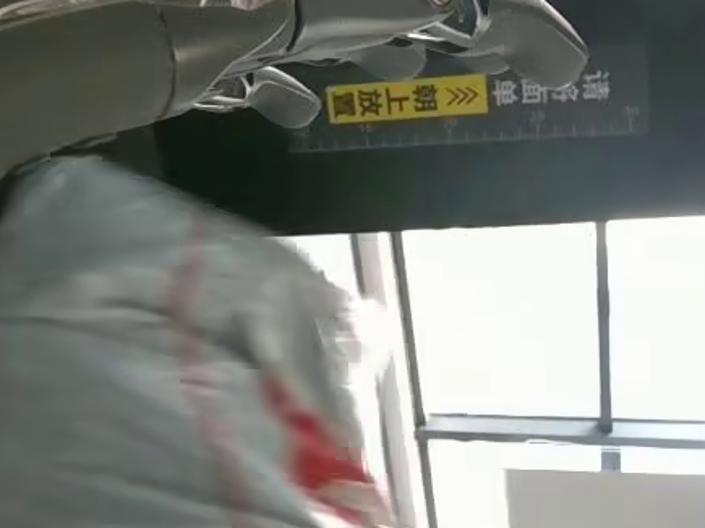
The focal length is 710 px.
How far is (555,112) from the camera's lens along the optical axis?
0.358m

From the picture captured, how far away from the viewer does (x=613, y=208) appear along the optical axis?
36.5cm

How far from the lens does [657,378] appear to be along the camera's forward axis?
3.131 meters

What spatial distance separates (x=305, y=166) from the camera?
1.368 feet

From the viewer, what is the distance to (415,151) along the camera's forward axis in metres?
0.391

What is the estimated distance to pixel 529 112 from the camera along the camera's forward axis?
0.362m

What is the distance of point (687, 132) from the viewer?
33.9 cm

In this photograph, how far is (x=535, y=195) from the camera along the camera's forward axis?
37.7 cm

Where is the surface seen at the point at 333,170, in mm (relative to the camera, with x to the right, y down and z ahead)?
(-11, -55, 412)

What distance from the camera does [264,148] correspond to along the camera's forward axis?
0.421m
